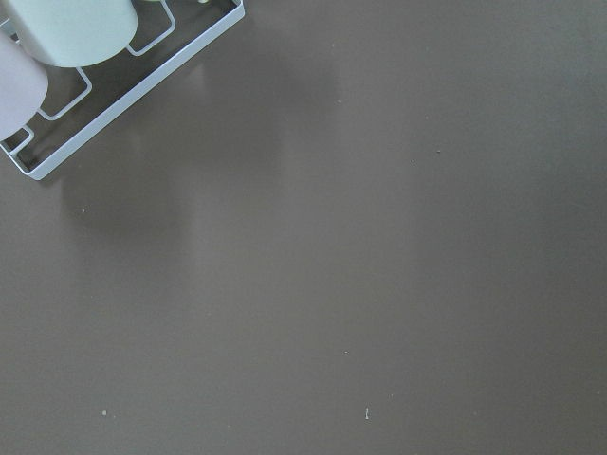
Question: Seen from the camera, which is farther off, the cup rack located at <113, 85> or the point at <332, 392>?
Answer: the cup rack located at <113, 85>

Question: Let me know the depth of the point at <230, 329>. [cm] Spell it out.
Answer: thirty-three centimetres

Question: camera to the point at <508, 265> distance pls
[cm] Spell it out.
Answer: thirty-three centimetres

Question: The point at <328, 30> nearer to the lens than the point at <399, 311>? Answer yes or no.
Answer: no

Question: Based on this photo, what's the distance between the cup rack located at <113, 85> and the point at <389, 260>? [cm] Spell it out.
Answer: twenty-seven centimetres

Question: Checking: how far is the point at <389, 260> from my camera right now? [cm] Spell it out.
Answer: thirty-three centimetres

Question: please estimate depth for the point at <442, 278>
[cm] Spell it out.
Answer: thirty-three centimetres

